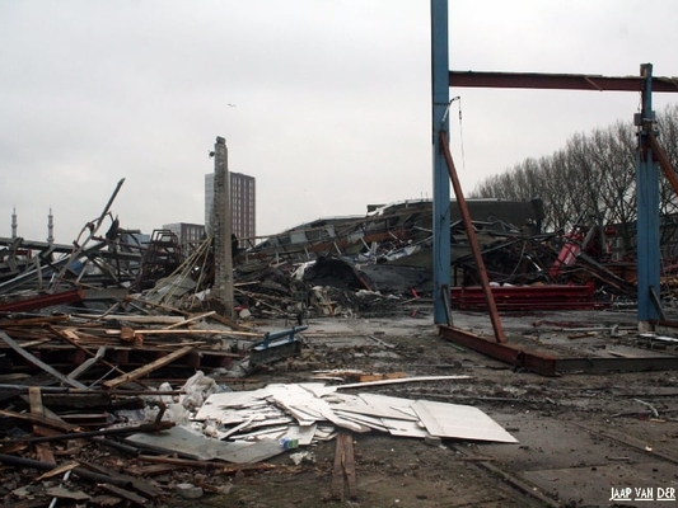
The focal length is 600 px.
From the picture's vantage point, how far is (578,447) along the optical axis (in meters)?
4.75

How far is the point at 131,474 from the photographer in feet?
13.1

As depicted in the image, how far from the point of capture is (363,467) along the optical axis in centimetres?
427

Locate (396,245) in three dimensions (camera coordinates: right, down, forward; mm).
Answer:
(2665, -384, 28066)

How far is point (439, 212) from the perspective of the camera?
1212cm

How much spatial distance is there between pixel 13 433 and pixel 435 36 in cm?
1038

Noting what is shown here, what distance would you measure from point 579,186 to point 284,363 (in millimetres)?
35535

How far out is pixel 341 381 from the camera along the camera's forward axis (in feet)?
23.8

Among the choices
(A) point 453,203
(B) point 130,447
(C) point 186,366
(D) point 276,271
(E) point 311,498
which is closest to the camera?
(E) point 311,498

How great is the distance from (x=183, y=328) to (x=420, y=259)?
605 inches

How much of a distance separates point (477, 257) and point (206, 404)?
18.6 feet

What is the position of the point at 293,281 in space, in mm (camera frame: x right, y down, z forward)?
(-1547, 925, 20453)

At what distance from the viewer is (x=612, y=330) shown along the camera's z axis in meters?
12.0

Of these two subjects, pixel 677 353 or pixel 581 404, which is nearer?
pixel 581 404

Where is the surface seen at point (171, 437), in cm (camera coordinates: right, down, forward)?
(-129, 141, 465)

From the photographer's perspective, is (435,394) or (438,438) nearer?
(438,438)

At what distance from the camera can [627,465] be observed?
14.1ft

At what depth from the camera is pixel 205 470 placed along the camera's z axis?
4193 millimetres

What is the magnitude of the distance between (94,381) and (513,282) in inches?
727

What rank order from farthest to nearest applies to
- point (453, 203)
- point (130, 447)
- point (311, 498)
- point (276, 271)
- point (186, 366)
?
point (453, 203), point (276, 271), point (186, 366), point (130, 447), point (311, 498)

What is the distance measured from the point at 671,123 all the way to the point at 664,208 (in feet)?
16.6

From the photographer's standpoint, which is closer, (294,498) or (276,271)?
(294,498)

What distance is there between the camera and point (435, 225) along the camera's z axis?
1223 centimetres
